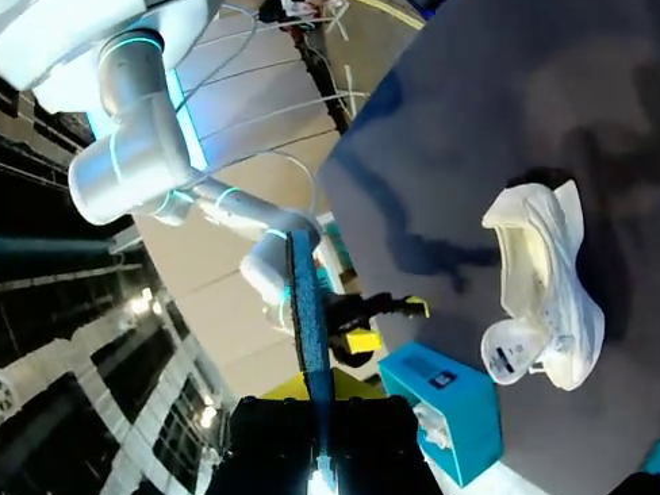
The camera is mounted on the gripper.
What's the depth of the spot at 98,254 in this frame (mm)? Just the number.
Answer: 4416
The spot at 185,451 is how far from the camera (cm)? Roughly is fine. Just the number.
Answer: 444
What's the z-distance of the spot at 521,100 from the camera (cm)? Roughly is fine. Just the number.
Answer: 25
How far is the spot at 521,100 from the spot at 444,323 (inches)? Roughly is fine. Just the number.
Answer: 21
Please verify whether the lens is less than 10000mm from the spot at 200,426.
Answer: Yes.
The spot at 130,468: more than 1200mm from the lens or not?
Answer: Yes.
